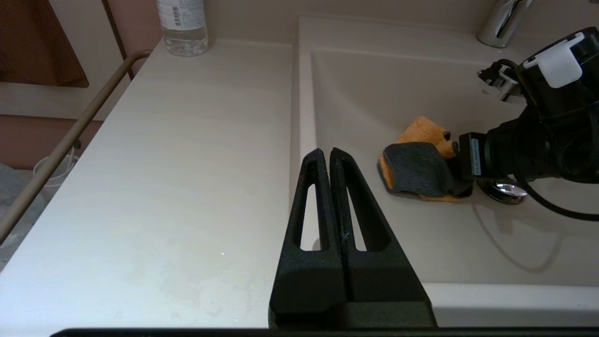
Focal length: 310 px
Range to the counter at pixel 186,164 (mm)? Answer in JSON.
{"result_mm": 324}

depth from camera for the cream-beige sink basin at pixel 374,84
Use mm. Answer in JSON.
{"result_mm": 438}

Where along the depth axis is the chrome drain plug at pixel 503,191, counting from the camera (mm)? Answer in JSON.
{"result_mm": 413}

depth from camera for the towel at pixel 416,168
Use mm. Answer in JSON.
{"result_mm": 363}

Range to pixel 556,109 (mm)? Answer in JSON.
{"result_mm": 246}

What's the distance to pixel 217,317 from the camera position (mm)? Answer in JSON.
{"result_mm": 223}

